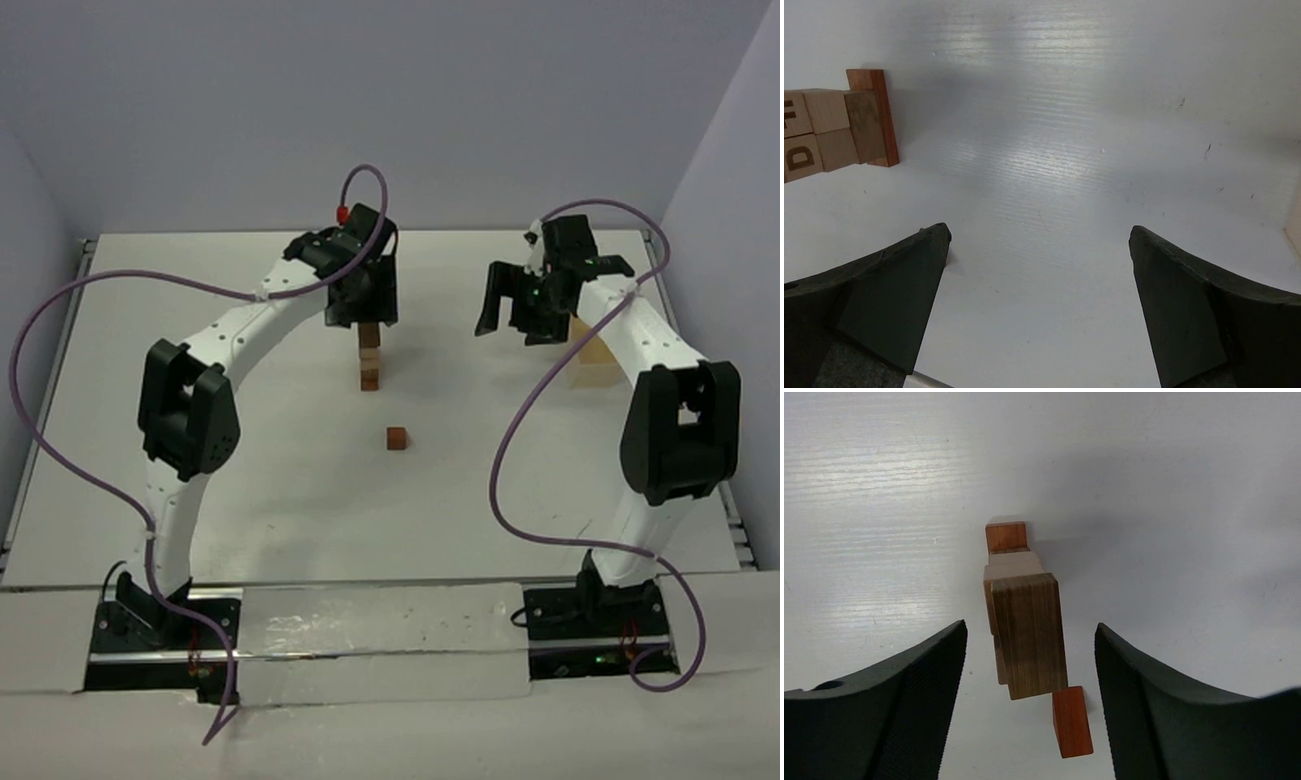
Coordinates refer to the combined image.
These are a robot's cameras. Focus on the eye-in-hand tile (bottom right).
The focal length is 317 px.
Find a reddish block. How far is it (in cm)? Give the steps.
Location: (1071, 722)
Edge pixels: (1054, 725), (1087, 719)
Size in the image = sqrt((1087 - 1054)**2 + (725 - 719)**2) = 34 px
True size ~ 3.1 cm
Distance = focal length * true size / size in the image = 317 * 3.1 / 34 = 28.9 cm
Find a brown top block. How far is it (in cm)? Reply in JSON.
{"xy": [1031, 634], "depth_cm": 14.7}
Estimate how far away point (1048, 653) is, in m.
0.15
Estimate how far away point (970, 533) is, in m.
0.24
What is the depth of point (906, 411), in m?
0.21
